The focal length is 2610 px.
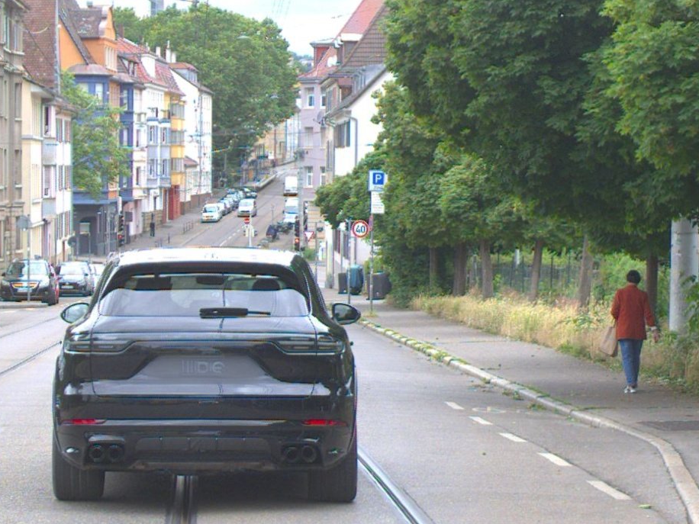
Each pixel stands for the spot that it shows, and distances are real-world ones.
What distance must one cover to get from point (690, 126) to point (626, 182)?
7877 mm

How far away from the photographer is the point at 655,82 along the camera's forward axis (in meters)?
25.0

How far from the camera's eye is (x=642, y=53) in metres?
29.6

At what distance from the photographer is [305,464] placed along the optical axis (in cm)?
1612

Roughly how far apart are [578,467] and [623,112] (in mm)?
8960

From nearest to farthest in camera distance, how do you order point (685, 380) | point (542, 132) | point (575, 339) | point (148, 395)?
point (148, 395)
point (542, 132)
point (685, 380)
point (575, 339)

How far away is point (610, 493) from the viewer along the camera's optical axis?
739 inches

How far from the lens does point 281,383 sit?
15884mm

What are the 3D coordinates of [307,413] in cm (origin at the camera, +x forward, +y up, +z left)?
(1588, -91, 26)

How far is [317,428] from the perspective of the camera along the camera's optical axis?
16011 mm

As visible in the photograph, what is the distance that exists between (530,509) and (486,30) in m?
14.1

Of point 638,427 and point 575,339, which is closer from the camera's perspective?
point 638,427

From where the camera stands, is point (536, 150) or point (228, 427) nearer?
point (228, 427)

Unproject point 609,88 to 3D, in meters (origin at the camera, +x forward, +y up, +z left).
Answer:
(30.50, 2.00, -3.01)

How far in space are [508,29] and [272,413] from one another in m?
15.4

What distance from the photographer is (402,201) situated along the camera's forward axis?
7535cm

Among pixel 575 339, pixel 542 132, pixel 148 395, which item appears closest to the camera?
pixel 148 395

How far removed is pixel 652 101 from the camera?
83.6 feet

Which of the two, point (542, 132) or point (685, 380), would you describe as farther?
point (685, 380)

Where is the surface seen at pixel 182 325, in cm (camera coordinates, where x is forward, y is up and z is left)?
(1596, -39, 102)

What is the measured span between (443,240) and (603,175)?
38512 millimetres

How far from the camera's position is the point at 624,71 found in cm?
2950

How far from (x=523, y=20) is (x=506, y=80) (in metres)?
0.80
